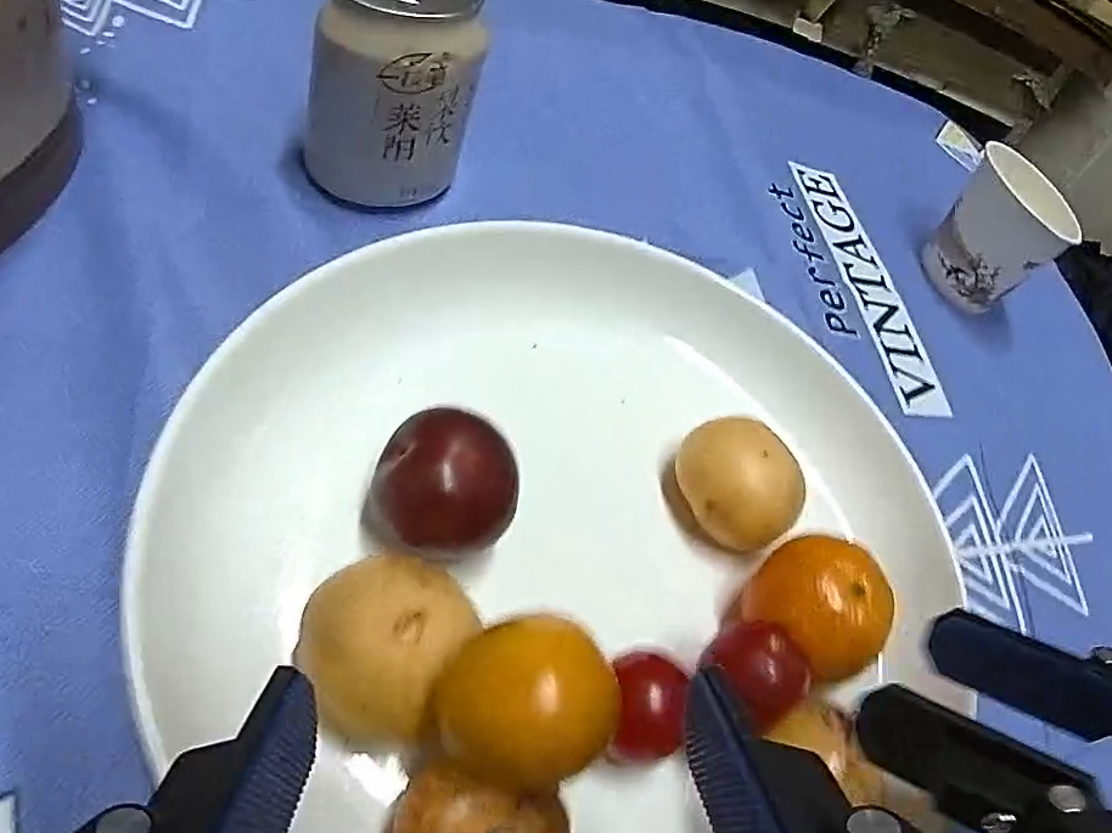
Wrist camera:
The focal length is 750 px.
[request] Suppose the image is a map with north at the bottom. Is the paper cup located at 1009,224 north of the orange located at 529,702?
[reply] No.
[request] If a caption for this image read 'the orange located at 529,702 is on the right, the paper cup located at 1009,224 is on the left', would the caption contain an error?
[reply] Yes.
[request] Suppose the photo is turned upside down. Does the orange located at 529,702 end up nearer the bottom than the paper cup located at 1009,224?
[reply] No.
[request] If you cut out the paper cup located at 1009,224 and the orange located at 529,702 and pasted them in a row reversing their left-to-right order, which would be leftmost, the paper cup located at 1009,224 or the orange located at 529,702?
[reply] The paper cup.
